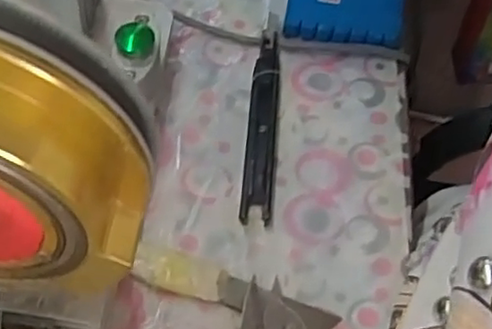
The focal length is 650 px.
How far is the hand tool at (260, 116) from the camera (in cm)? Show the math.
Edges: (265, 31), (249, 221)
Physical size parallel to the image plane ≈ 12.0 cm
Size in pixels = sqrt((265 - 249)^2 + (221 - 31)^2) = 191 px
Depth = focal length * physical size / size in pixels = 650 * 12.0 / 191 = 40.8 cm
